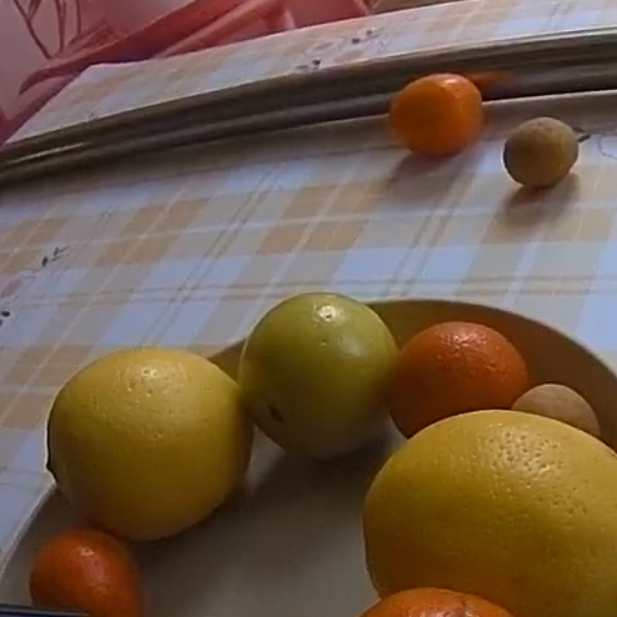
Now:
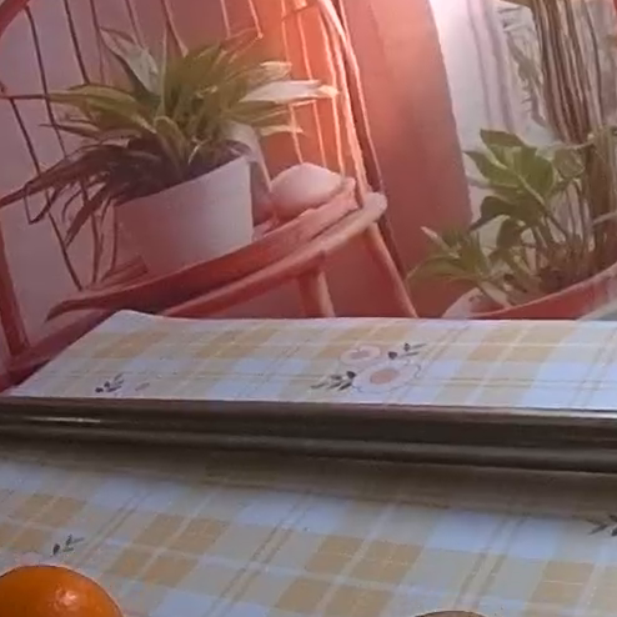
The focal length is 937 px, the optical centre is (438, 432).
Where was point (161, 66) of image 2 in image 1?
out of view
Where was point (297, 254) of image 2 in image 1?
out of view
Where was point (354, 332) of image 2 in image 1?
[316, 32]
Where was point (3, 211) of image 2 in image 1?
out of view
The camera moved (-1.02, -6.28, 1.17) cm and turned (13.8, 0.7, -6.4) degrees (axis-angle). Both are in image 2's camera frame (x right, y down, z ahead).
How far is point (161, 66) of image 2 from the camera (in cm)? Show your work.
In image 1: out of view, so can't triangulate
Depth: about 79.6 cm
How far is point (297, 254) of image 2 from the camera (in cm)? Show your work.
In image 1: out of view, so can't triangulate
Depth: about 93.5 cm
